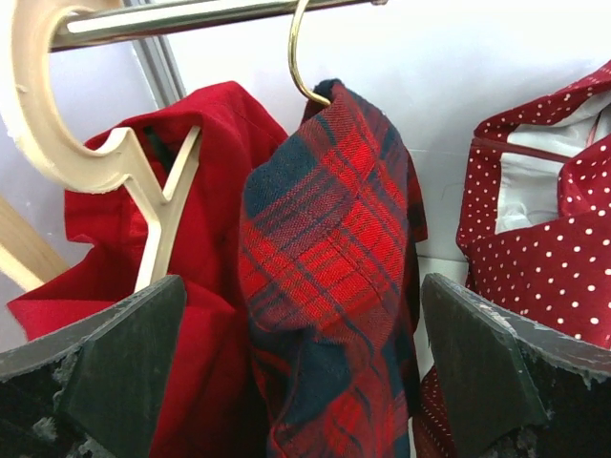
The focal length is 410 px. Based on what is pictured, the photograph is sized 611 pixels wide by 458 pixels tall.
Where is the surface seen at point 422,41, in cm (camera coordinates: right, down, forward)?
(12.6, -20.3, 44.3)

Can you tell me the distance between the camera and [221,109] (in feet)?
0.873

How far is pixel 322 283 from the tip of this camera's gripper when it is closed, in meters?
0.021

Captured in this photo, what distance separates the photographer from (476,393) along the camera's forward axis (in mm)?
101

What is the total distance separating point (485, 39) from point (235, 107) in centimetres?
29.6

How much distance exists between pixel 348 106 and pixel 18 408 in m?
0.153

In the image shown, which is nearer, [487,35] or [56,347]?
[56,347]

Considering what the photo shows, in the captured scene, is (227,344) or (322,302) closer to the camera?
(322,302)

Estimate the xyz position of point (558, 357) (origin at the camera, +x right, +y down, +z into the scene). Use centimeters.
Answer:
(4.6, 2.3, 7.4)

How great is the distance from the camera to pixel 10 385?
61mm

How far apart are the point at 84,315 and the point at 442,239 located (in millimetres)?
597

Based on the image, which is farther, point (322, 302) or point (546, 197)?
point (546, 197)

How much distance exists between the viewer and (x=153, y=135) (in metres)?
0.276

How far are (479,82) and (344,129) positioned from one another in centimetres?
35.9

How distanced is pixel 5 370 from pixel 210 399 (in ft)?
0.533

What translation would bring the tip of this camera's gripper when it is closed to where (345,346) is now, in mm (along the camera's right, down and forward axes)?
(17, 29, 18)

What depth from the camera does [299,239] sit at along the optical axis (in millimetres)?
168

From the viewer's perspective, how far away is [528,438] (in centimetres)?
7.8

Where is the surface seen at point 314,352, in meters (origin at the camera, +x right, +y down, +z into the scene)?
(0.004, 0.050, 0.166)

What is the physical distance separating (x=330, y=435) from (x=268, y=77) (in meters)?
0.452

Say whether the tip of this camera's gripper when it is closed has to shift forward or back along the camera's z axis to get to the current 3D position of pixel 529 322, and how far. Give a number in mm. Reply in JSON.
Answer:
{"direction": "back", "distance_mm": 50}

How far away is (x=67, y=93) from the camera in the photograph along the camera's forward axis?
398mm

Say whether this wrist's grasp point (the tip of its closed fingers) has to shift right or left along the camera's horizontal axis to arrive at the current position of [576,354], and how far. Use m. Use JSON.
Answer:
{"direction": "right", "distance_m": 0.051}

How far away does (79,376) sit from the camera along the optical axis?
0.262 ft

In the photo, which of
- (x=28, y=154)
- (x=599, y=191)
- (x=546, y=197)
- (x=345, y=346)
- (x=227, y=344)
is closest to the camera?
(x=28, y=154)

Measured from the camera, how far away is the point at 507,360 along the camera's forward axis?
0.281ft

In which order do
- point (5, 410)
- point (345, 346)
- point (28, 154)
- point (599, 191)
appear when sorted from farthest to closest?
point (599, 191) → point (345, 346) → point (28, 154) → point (5, 410)
